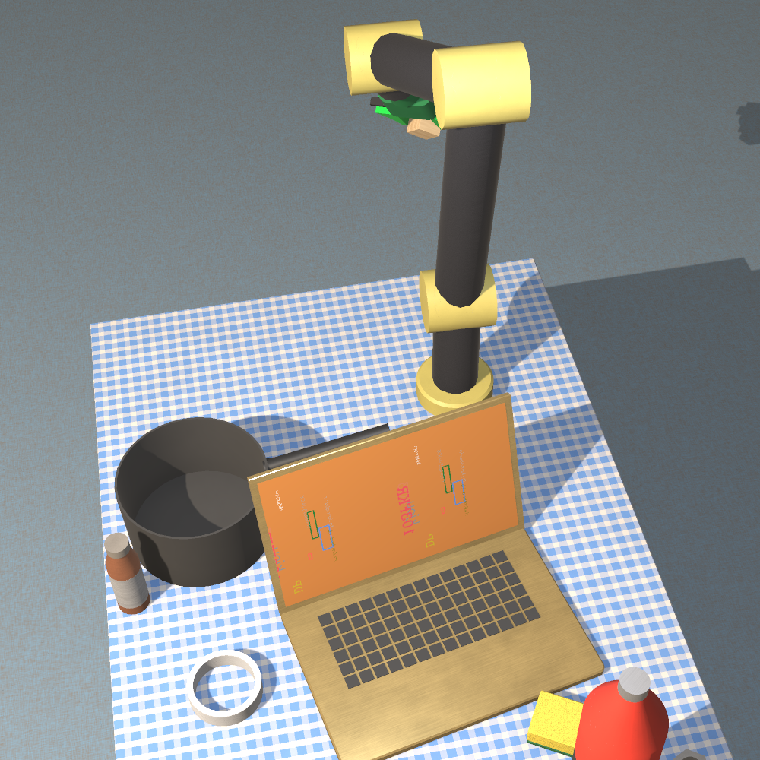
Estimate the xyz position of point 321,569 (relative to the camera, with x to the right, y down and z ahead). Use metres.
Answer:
(-0.074, 0.242, 1.649)

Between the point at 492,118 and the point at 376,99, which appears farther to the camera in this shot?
the point at 376,99

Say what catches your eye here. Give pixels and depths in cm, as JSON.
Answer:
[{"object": "bottle", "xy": [126, 574], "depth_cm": 161.0}]

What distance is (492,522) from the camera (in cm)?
171.5

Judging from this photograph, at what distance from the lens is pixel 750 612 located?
7.930ft

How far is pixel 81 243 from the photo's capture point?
314.3cm

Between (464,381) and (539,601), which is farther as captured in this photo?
(464,381)

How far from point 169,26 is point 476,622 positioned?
2617mm

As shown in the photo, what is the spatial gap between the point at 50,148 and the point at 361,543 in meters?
2.100

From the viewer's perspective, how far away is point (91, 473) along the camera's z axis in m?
2.669

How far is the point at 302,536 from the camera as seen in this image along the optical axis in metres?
1.615

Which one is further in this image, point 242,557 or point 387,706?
point 242,557

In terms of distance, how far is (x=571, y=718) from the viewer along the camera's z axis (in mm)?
1534

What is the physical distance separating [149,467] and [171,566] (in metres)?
0.164

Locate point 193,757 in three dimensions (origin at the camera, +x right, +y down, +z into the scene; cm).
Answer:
(-22.3, 45.2, 154.3)

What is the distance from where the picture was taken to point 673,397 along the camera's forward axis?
2773mm

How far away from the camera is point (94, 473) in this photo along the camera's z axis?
2.669m

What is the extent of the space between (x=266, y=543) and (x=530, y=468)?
0.425 meters
